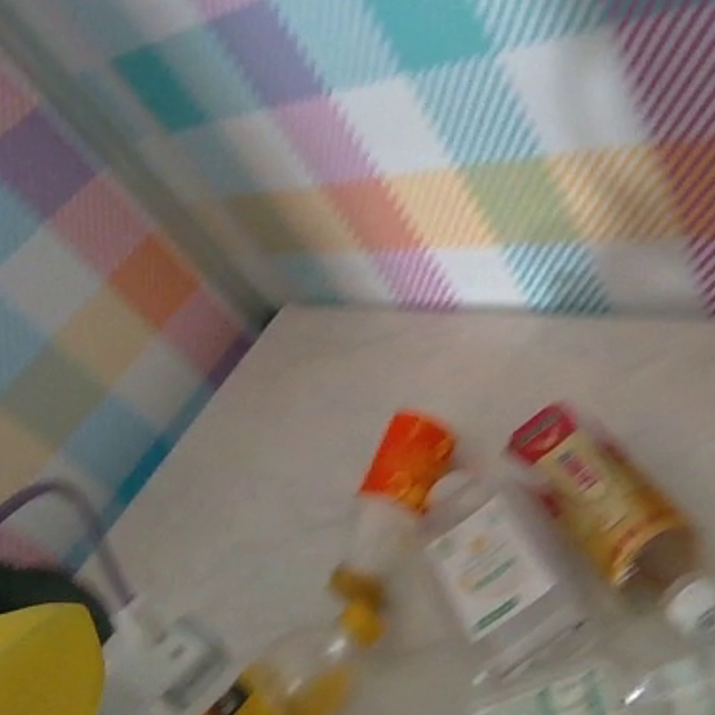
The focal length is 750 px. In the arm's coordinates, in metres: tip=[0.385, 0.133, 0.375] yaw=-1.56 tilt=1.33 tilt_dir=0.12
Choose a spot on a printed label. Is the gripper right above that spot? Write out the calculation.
Printed label: pixel (492, 574)
Spot straight below the gripper: below the image
Gap right in the image ≈ -0.124 m
Gap up in the image ≈ 0.219 m
Image right, in the arm's axes = (cos(yaw), sin(yaw)) = (cos(-1.56), sin(-1.56)) = (0.011, -1.000)
Image up, in the arm's axes = (-sin(yaw), cos(yaw)) = (1.000, 0.011)
Move = gap right × image right + gap up × image up = -0.124 × (0.011, -1.000) + 0.219 × (1.000, 0.011) = (0.218, 0.126) m
New position = tip + move = (0.385, 0.133) + (0.218, 0.126) = (0.603, 0.259) m
Length of the move = √(0.218² + 0.126²) = 0.252 m
Lined up (within 0.02 m)? 0.252 ≥ 0.02, so no
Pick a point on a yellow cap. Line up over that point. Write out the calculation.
Yellow cap: pixel (361, 620)
Spot straight below the gripper: below the image
Gap right in the image ≈ -0.226 m
Gap up in the image ≈ 0.216 m
Image right, in the arm's axes = (cos(yaw), sin(yaw)) = (cos(-1.56), sin(-1.56)) = (0.011, -1.000)
Image up, in the arm's axes = (-sin(yaw), cos(yaw)) = (1.000, 0.011)
Move = gap right × image right + gap up × image up = -0.226 × (0.011, -1.000) + 0.216 × (1.000, 0.011) = (0.214, 0.228) m
New position = tip + move = (0.385, 0.133) + (0.214, 0.228) = (0.599, 0.361) m
Length of the move = √(0.214² + 0.228²) = 0.313 m
Lined up already (within 0.02 m)? 0.313 ≥ 0.02, so no
